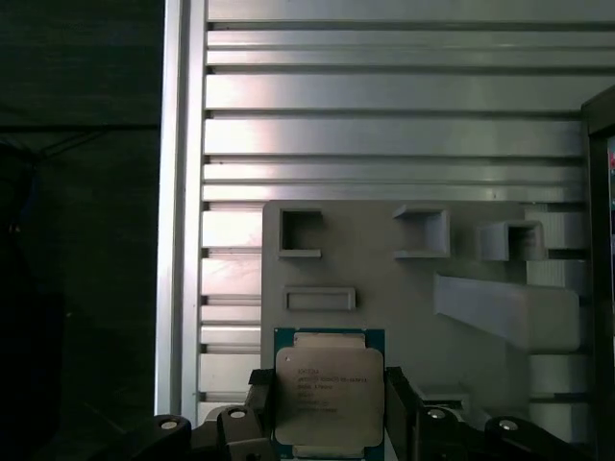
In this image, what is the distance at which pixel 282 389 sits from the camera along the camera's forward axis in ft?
0.490

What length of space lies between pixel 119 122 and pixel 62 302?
0.589 meters

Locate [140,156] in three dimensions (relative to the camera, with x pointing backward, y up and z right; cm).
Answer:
(-119.4, 24.7, -51.8)

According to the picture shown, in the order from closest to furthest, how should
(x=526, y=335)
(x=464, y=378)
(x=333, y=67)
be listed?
(x=526, y=335), (x=464, y=378), (x=333, y=67)

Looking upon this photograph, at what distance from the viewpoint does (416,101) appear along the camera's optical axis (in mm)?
328

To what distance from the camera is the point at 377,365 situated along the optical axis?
149 mm

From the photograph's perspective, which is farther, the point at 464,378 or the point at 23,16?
the point at 23,16

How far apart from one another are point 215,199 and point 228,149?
0.145 ft

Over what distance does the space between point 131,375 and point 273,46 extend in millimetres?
1117

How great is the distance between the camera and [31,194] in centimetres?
113.9

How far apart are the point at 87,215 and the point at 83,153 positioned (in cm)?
20.0

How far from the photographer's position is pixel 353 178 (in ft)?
1.068

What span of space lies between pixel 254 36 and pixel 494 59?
211mm

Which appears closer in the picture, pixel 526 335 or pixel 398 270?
pixel 526 335

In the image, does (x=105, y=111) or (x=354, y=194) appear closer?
(x=354, y=194)

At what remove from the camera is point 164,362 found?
0.315m

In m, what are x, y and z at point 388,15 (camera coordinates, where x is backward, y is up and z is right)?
(-0.333, 0.193, 0.073)

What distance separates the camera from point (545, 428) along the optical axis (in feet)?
1.021

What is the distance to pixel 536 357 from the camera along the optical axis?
1.030ft

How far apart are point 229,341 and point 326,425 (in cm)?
18.5

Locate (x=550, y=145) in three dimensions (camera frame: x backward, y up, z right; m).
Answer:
(-0.324, 0.077, 0.210)

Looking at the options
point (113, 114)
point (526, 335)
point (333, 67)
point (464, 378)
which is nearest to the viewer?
point (526, 335)

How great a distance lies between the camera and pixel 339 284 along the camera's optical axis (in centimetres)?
31.2
